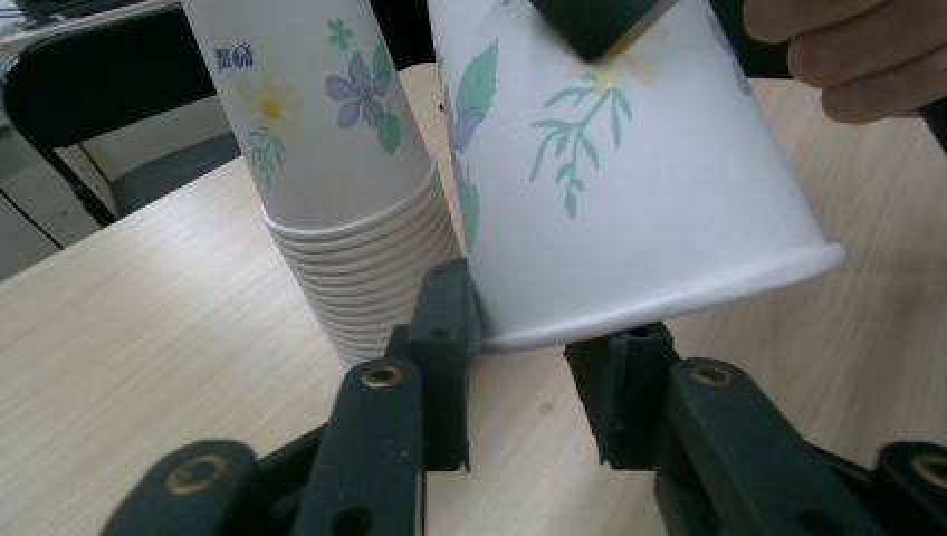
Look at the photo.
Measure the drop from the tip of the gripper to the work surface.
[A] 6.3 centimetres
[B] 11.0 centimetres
B
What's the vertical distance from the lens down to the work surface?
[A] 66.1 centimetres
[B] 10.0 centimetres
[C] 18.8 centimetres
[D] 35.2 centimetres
C
